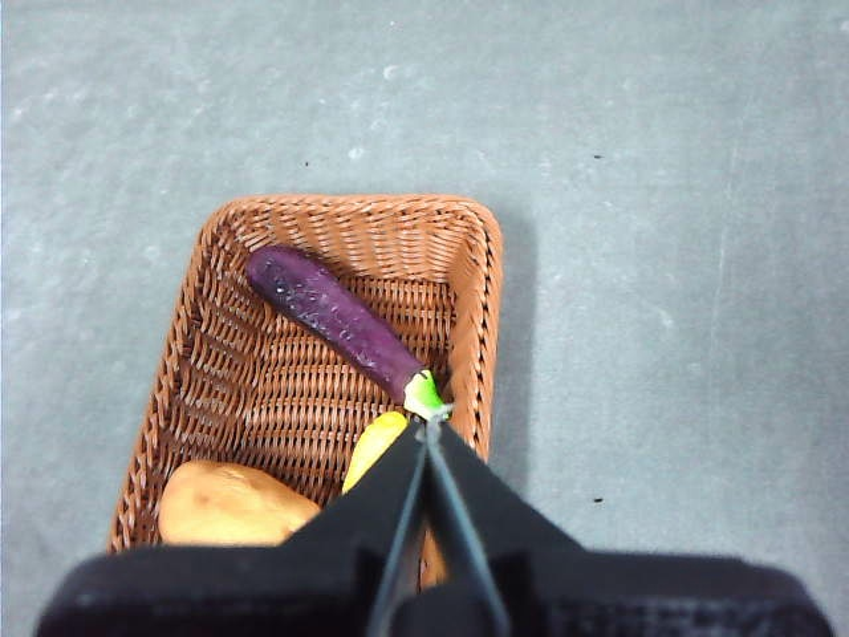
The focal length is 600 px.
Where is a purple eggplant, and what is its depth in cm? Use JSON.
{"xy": [330, 315], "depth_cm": 36.5}
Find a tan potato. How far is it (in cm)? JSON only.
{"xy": [227, 504], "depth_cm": 30.4}
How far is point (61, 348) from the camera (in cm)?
43.6
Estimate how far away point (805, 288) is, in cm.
37.6
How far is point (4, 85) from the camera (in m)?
0.564
